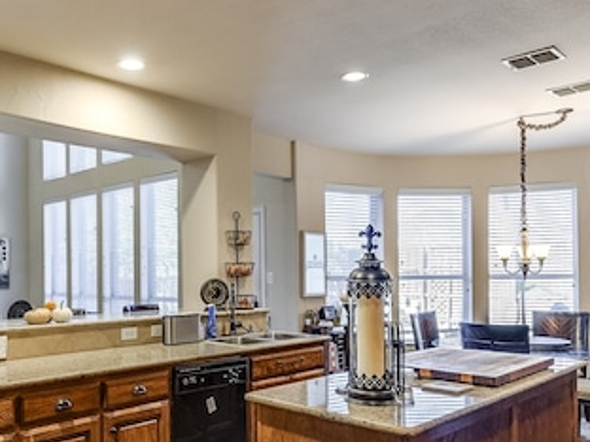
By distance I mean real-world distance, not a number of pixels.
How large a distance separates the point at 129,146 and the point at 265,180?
2520 millimetres

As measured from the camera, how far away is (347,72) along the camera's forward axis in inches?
162

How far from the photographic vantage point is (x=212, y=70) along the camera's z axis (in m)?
3.86

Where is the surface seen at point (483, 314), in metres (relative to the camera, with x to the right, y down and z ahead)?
(2.18, 1.15, 7.18)

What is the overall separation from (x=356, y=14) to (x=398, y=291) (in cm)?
445

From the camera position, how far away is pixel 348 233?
22.6ft

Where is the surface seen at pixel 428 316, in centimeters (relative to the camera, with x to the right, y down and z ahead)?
(133, 101, 612)

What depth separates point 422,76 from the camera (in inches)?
169

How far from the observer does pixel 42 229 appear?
902 cm

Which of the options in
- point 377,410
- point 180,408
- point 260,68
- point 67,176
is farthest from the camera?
point 67,176

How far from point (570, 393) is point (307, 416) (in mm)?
1746

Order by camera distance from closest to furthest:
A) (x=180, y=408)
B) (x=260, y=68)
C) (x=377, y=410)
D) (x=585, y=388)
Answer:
(x=377, y=410), (x=180, y=408), (x=260, y=68), (x=585, y=388)

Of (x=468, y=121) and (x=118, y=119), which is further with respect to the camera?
(x=468, y=121)

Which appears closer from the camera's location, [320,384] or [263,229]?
[320,384]

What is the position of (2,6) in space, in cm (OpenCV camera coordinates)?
(-146, -107, 273)

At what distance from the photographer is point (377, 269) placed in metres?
2.27

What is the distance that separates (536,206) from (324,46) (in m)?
4.52

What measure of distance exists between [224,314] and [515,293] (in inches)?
159

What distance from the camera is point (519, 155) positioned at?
724 centimetres

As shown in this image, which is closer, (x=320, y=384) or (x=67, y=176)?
(x=320, y=384)

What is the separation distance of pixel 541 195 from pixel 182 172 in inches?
173

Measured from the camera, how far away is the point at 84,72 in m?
3.71

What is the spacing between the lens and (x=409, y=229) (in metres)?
7.29
